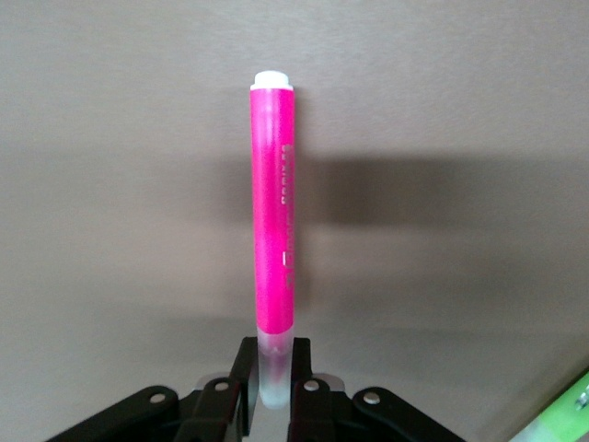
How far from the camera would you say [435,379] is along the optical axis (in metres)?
0.173

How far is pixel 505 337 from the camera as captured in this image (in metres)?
0.163

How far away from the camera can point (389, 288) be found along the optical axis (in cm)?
16.2

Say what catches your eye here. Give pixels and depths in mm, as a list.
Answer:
- pink marker [273,203]: 125 mm

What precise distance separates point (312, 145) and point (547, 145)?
3.56 inches

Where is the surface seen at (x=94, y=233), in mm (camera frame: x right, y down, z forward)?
(-98, 4, 172)

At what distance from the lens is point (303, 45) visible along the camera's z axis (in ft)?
0.444

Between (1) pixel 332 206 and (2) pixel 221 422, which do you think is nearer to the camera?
(2) pixel 221 422

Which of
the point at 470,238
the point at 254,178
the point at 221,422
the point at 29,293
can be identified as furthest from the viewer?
the point at 29,293

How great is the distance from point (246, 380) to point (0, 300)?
157 mm

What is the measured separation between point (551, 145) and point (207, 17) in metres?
0.141

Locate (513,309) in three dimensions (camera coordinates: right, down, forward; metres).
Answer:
(0.097, 0.038, 0.158)

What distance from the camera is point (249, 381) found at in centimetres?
13.2

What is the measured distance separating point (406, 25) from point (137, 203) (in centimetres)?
13.5

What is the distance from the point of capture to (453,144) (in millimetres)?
140

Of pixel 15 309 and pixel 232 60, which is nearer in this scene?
pixel 232 60

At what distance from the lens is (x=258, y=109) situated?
0.120 m

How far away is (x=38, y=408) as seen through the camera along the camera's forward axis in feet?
0.700
